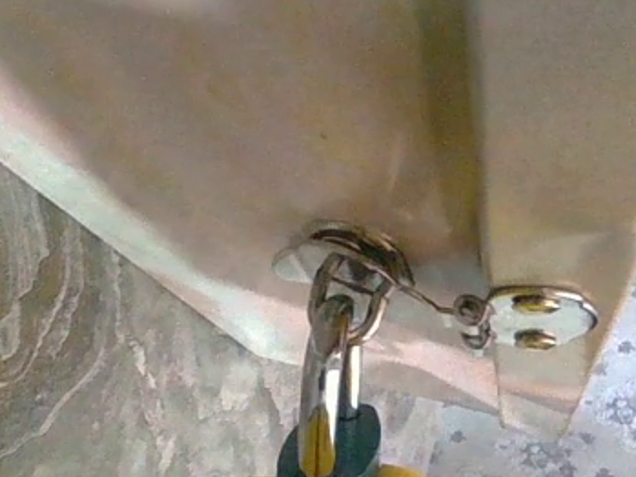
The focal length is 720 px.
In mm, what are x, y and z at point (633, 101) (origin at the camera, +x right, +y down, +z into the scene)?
(24, -10, 54)

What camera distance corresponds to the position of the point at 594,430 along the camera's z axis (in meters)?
0.642

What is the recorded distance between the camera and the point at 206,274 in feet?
0.451

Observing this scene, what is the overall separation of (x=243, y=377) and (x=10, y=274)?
0.334ft

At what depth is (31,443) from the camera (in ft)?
0.394

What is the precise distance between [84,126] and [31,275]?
0.033m

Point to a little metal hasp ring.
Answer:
(352, 255)

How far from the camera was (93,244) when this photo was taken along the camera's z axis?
12.7 centimetres

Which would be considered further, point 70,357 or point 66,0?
point 70,357

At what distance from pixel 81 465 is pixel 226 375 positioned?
2.33 inches

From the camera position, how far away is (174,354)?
0.531 feet

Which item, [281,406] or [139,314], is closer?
[139,314]

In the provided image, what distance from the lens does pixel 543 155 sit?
63 millimetres

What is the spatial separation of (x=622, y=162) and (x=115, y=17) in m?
0.049

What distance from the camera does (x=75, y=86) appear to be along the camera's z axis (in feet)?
0.272

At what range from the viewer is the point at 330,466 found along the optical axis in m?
0.079

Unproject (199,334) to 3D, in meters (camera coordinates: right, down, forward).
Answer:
(-0.029, 0.023, 0.172)

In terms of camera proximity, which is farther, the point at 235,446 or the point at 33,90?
the point at 235,446
